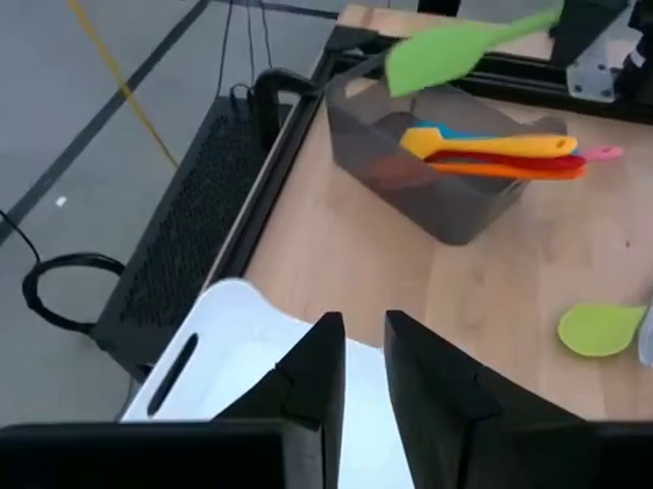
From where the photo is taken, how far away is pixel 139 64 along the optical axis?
2.13 m

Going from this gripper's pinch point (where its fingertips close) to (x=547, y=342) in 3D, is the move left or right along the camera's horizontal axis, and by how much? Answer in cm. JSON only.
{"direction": "right", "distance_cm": 17.1}

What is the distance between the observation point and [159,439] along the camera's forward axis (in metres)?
0.04

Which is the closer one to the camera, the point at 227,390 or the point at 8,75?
the point at 227,390

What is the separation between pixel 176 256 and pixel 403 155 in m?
0.47

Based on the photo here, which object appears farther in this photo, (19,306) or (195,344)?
(19,306)

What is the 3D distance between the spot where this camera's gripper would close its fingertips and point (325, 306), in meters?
0.27

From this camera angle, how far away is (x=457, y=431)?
62 millimetres

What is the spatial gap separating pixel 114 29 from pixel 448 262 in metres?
2.56

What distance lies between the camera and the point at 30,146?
5.855 feet

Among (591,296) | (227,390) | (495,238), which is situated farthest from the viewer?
(495,238)

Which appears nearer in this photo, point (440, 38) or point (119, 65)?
point (440, 38)

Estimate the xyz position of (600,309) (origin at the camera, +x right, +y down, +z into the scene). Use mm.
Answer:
(224, 53, 361)

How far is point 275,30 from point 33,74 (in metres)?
1.21

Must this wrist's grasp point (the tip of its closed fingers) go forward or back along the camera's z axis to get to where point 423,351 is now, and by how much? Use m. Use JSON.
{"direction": "back", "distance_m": 0.028}

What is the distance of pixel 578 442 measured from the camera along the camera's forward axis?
37 millimetres

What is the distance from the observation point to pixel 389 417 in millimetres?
321

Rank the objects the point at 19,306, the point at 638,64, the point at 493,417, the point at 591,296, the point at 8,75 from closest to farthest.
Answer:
the point at 493,417
the point at 591,296
the point at 638,64
the point at 19,306
the point at 8,75

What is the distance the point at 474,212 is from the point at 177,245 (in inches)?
20.48

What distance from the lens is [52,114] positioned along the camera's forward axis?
190.2cm

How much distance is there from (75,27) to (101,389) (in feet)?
6.75

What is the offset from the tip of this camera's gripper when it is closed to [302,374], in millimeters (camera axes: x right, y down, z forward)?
(-12, 1, -38)

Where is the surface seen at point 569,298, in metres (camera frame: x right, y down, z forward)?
(0.210, 0.047, 0.381)

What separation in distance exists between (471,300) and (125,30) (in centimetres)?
255.7

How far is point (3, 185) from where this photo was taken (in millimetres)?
1656

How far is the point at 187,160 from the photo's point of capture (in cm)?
85.5

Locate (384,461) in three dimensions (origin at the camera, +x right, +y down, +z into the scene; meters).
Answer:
(0.040, 0.151, 0.305)
